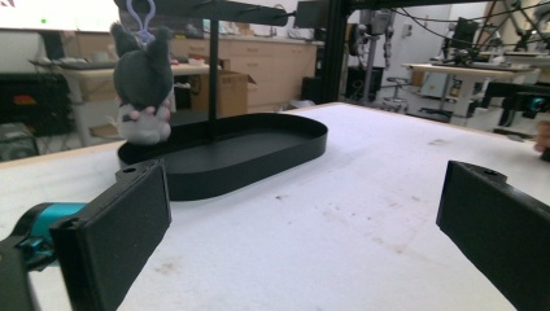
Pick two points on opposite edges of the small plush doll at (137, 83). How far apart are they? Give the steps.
Actual size ≈ 6.2 cm
Edge pixels: (115, 85), (173, 82)
Apparent size = √((173 − 115)² + (85 − 82)²) = 58 px
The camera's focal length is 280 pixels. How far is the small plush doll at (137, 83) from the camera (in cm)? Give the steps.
Distance from the camera = focal length × actual size ÷ apparent size = 280 × 6.2 ÷ 58 = 29.9 cm
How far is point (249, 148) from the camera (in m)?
0.415
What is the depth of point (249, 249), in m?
0.213
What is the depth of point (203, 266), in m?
0.195
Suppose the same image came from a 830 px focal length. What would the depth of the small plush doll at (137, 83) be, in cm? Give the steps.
Distance from the camera = focal length × actual size ÷ apparent size = 830 × 6.2 ÷ 58 = 88.7 cm
